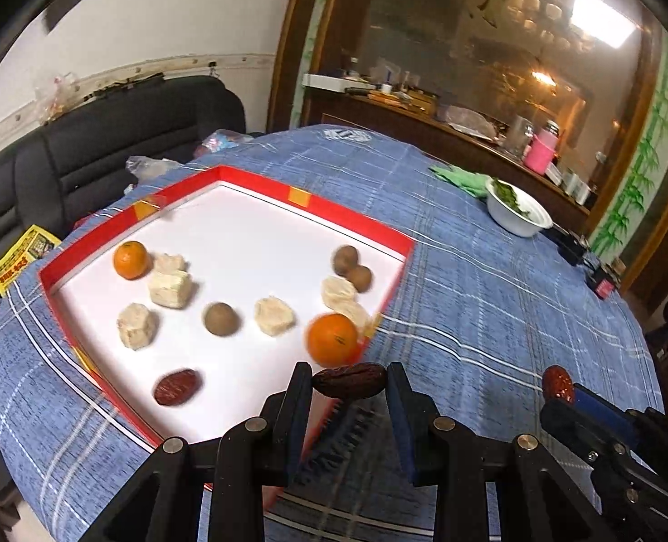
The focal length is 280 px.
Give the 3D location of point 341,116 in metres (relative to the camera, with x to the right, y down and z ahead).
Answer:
(0.026, -0.630, 1.012)

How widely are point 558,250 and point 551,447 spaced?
467 mm

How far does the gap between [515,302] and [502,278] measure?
4.2 cm

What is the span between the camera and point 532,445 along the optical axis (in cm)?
5.4

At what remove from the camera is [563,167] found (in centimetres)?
68.9

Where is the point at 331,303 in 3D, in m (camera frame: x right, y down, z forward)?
(-0.002, 0.024, 0.207)

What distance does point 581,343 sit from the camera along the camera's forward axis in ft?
0.814

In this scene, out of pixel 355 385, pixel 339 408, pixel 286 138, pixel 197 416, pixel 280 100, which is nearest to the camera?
pixel 355 385

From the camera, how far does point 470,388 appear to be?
181mm

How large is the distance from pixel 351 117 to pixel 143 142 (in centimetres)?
81.9

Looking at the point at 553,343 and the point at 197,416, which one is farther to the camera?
the point at 553,343

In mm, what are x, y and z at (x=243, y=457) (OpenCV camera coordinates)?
(-25, 49, 60)

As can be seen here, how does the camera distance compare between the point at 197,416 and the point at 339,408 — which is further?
the point at 339,408

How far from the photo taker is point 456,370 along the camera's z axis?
193mm

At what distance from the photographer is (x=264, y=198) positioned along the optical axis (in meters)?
0.321

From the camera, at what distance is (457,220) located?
38.9cm

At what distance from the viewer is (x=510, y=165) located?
2.277 ft

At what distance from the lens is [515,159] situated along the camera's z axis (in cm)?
70.5

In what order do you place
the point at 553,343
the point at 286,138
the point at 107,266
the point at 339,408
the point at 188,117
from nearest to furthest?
the point at 339,408 < the point at 107,266 < the point at 553,343 < the point at 286,138 < the point at 188,117

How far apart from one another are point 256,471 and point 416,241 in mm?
306

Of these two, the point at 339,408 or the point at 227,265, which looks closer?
the point at 339,408

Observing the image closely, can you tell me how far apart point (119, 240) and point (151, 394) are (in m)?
0.175

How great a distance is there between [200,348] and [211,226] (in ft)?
0.471
